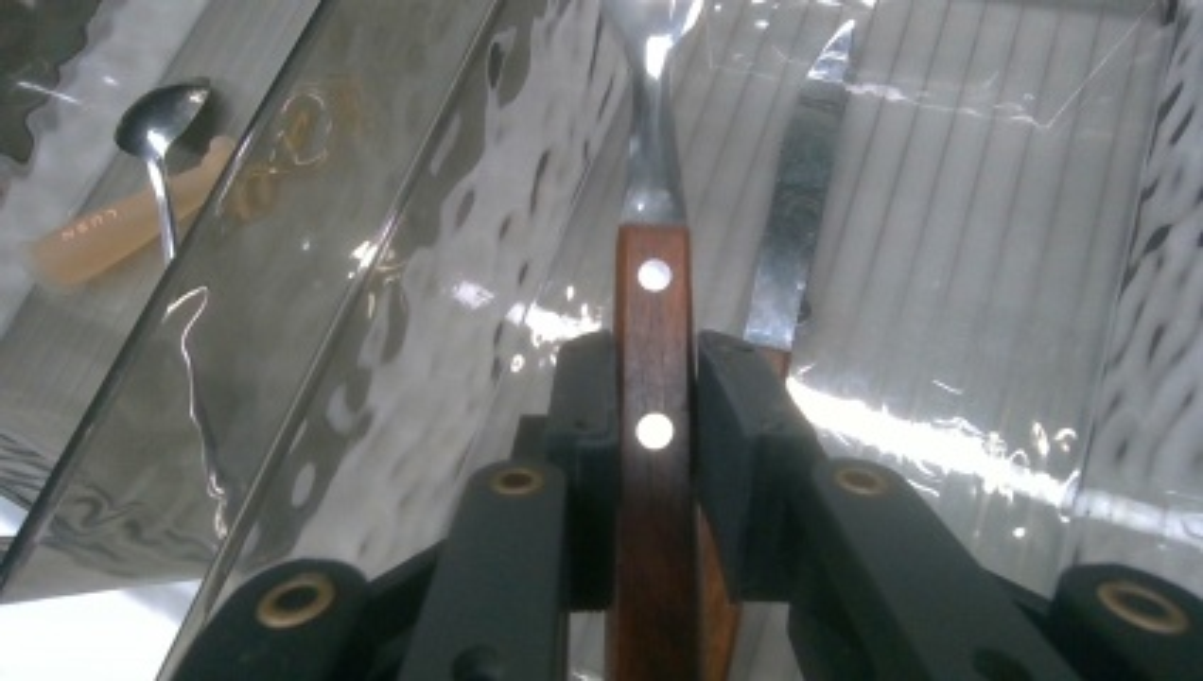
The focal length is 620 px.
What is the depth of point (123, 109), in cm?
24.1
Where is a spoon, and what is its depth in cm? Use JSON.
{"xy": [165, 109], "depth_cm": 22.8}
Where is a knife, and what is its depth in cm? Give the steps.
Location: (778, 313)
Edge pixels: (775, 189), (823, 198)
Apparent span = sqrt((823 - 775)**2 + (198 - 189)**2) = 49 px
Physical span ~ 1.4 cm
Depth = focal length * physical span / apparent span = 620 * 1.4 / 49 = 17.7 cm
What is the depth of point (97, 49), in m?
0.227
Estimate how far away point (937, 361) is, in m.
0.164
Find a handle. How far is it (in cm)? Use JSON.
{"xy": [97, 239], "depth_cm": 21.2}
